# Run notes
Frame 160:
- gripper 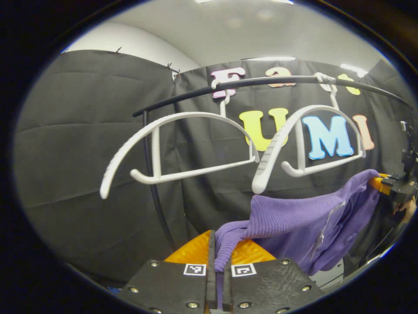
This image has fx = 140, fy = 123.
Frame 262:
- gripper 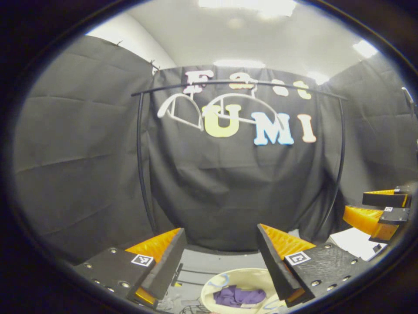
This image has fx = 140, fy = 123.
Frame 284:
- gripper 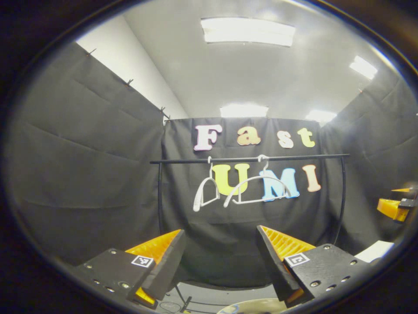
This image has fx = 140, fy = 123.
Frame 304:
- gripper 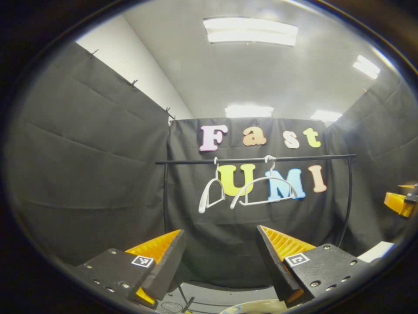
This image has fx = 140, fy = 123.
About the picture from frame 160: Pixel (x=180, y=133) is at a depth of 99 cm.
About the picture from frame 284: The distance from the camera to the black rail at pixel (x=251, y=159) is 53 cm.
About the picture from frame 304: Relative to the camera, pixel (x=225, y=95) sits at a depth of 269 cm.
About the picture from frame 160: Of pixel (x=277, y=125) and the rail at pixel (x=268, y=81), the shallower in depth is the rail at pixel (x=268, y=81).
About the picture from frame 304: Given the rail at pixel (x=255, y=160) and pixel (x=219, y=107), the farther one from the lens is pixel (x=219, y=107).
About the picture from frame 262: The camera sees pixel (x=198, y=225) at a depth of 105 cm.
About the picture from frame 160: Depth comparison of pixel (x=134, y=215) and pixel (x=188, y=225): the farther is pixel (x=188, y=225).
